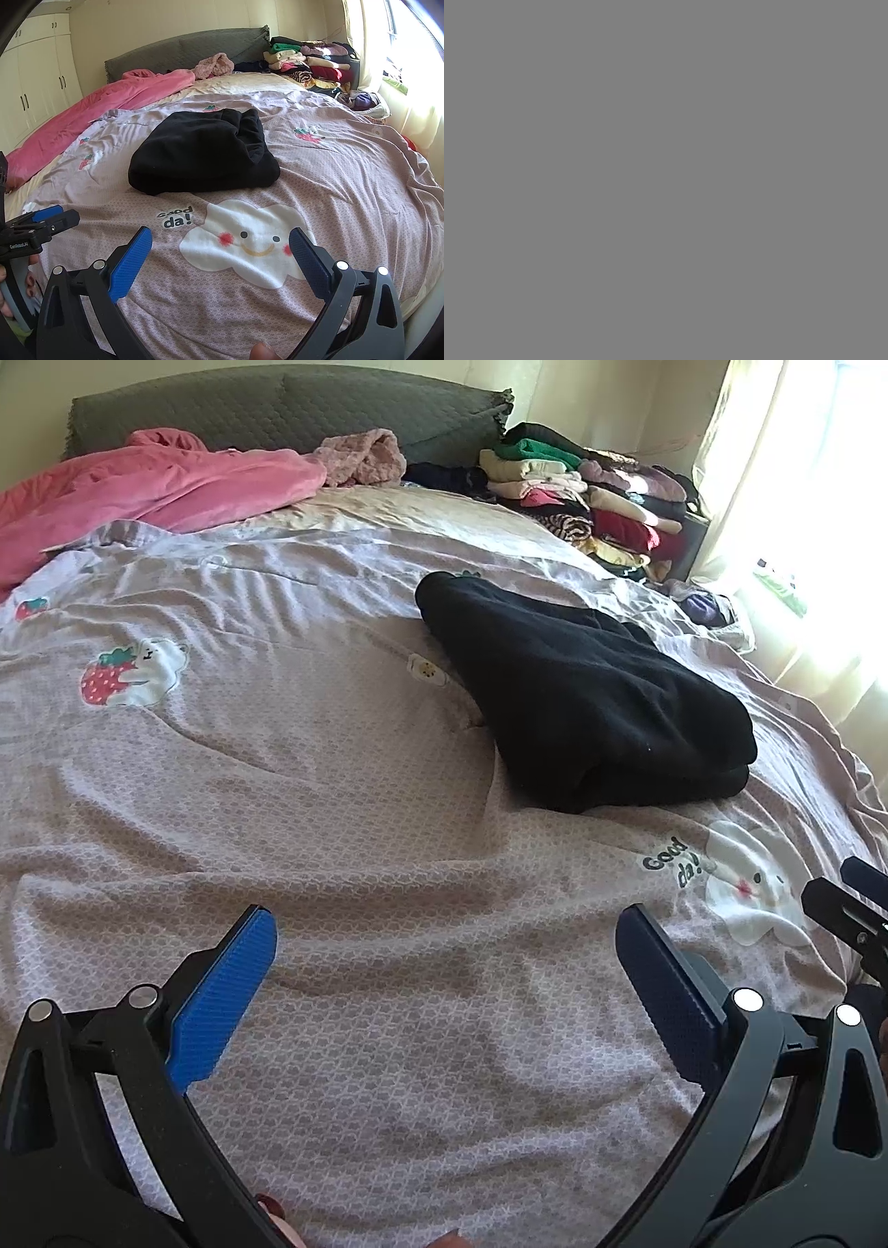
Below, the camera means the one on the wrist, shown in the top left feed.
Query: Compute the depth of the pink blanket located at (97,111) in camera coordinates. Reply in plain English.
Result: 70.9 cm from the camera.
Query: Compute the depth of the lilac bedspread located at (347,180) in camera coordinates. Reply in plain English.
Result: 21.2 cm from the camera.
Query: Compute the depth of the folded black fleece garment located at (202,155) in camera coordinates. Reply in plain English.
Result: 21.4 cm from the camera.
